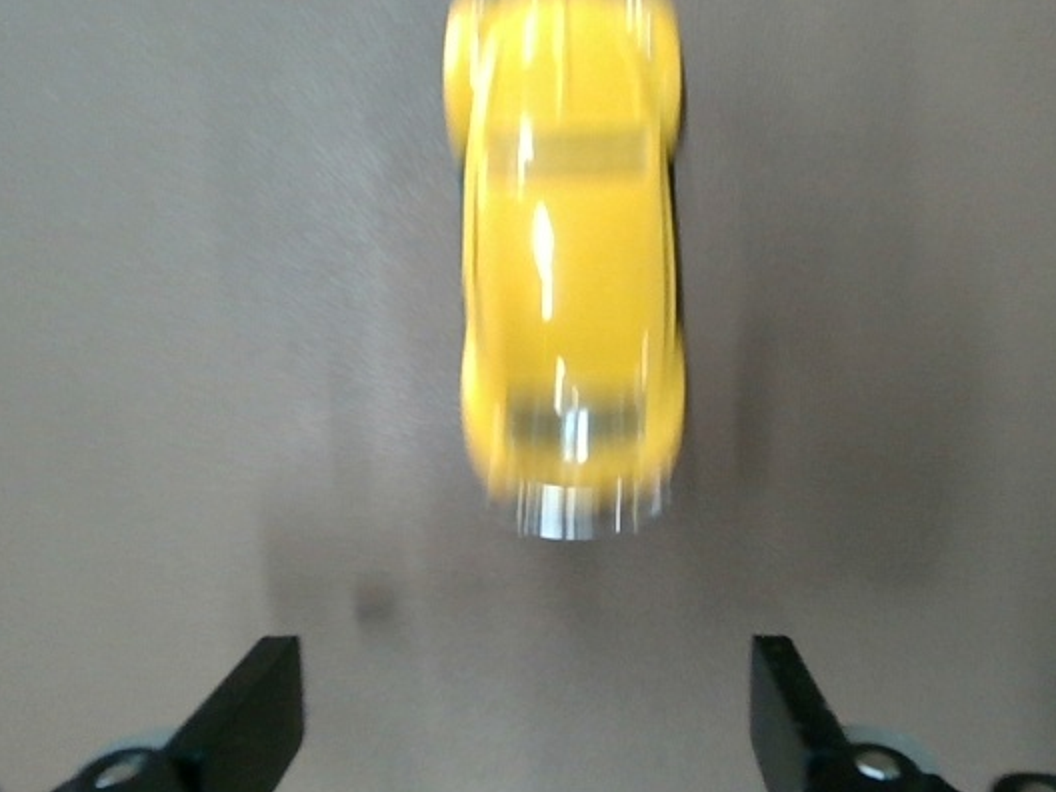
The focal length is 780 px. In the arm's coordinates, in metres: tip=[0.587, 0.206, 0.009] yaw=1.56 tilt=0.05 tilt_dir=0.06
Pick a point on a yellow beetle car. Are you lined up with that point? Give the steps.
Yellow beetle car: at (563, 61)
Where the gripper would land: (530, 626)
Gap right in the image ~ 0.010 m
Gap up in the image ~ 0.117 m
Image right, in the arm's axes = (cos(yaw), sin(yaw)) = (cos(1.56), sin(1.56)) = (0.011, 1.000)
Image up, in the arm's axes = (-sin(yaw), cos(yaw)) = (-1.000, 0.011)
Move = gap right * image right + gap up * image up = 0.010 * (0.011, 1.000) + 0.117 * (-1.000, 0.011) = (-0.117, 0.011) m
Goal = tip + move = (0.587, 0.206) + (-0.117, 0.011) = (0.470, 0.217) m
Distance to move = sqrt((-0.117)**2 + 0.011**2) = 0.118 m
Lined up (within 0.02 m)? 0.118 >= 0.02, so no
